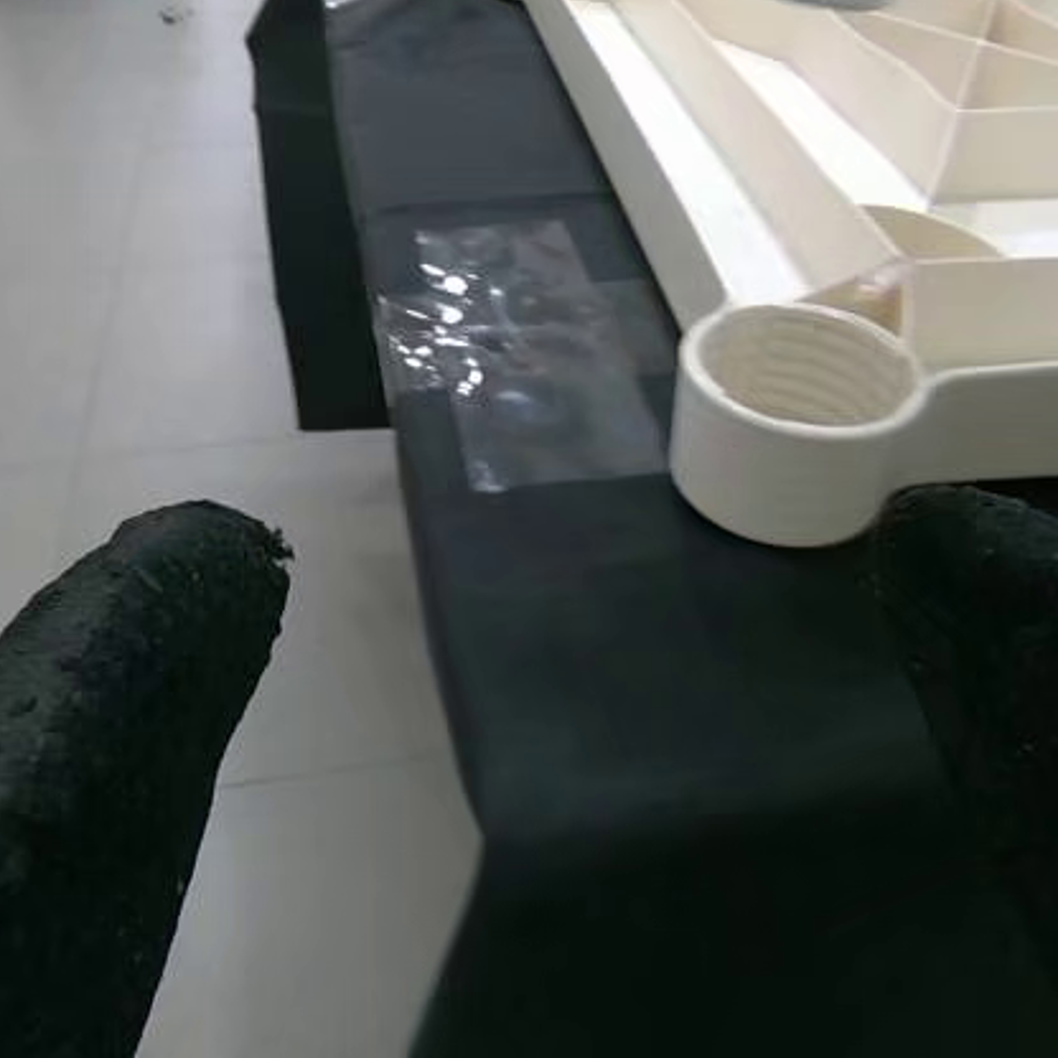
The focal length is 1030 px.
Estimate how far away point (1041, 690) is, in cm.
7.4
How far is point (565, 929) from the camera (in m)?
0.196
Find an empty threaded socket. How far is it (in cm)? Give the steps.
Position in the image: (794, 370)
Edges: (782, 542), (809, 307)
Span in the image = sqrt((809 - 782)^2 + (542 - 307)^2) = 237 px
Real span ≈ 5.9 cm
Distance = focal length * real span / span in the image = 1030 * 5.9 / 237 = 25.6 cm
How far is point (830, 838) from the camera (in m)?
0.197
